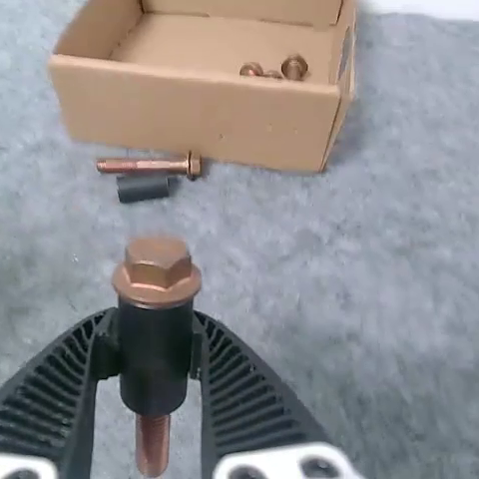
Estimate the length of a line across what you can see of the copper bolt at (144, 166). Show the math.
True size ≈ 7.4 cm
Edge pixels: (96, 166), (201, 166)
Apparent size = 201 - 96 = 105 px
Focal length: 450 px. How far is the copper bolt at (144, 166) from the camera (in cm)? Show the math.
Distance from the camera = focal length * true size / apparent size = 450 * 7.4 / 105 = 31.7 cm
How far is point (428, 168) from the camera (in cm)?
30.8
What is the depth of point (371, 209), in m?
0.291
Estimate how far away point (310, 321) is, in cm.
25.0
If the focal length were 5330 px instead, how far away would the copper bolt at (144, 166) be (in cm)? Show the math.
Distance from the camera = focal length * true size / apparent size = 5330 * 7.4 / 105 = 375.6 cm
